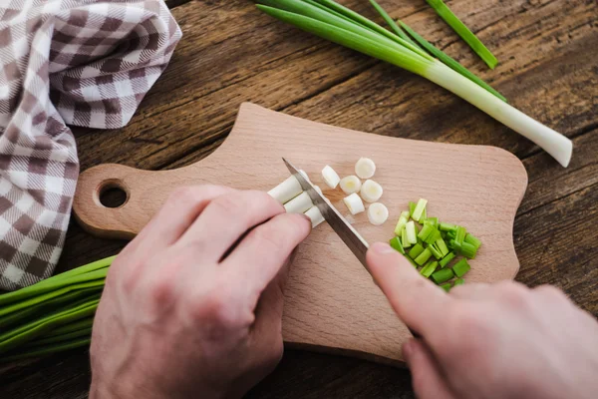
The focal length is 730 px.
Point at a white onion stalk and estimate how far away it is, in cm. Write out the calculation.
Position in the image: (502, 111)
Opposite edges: (429, 67), (570, 155)
Apparent span = sqrt((570 - 429)^2 + (155 - 67)^2) = 166 px
Real span: about 13.2 cm
Depth = focal length * real span / apparent span = 730 * 13.2 / 166 = 58.0 cm
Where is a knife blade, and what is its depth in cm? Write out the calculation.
Position in the image: (336, 221)
Opposite edges: (286, 160), (420, 337)
Apparent span = sqrt((420 - 286)^2 + (337 - 160)^2) = 222 px
Real span: about 15.2 cm
Depth = focal length * real span / apparent span = 730 * 15.2 / 222 = 50.0 cm
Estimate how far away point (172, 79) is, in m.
0.590
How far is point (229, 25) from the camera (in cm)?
60.5
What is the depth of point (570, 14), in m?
0.613
